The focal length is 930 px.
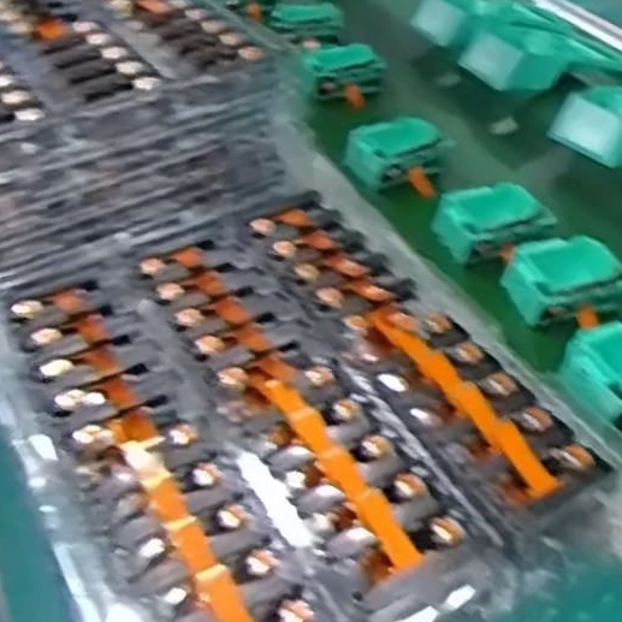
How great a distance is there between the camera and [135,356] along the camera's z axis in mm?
583

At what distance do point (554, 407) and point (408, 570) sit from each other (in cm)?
13.2

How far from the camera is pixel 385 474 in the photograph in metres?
0.487

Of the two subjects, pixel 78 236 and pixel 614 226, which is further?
pixel 614 226

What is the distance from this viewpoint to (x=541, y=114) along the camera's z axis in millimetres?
944

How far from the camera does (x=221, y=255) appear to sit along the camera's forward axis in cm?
65.3

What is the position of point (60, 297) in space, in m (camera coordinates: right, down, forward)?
(-0.160, -0.009, 0.635)

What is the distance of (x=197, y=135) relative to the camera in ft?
2.263

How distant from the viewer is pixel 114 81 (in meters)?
0.696

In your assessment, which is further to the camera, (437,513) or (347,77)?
(347,77)

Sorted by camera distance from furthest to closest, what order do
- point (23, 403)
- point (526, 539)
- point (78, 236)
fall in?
point (78, 236), point (23, 403), point (526, 539)

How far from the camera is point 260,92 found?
696 millimetres

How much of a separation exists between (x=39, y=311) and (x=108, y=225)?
0.089 m

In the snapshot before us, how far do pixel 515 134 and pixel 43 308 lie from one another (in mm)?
518

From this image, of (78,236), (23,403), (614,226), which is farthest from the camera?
(614,226)

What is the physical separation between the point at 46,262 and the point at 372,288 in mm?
229

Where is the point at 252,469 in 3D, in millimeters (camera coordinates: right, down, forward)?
(-30, 84, 507)

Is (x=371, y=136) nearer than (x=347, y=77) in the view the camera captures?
Yes

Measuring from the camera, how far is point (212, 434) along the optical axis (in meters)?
0.527

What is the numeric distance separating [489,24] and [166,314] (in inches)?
22.24

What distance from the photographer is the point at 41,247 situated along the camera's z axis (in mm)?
668

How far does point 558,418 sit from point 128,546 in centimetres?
23.4

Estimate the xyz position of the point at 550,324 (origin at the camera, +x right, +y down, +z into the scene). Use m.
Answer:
(0.172, 0.010, 0.658)
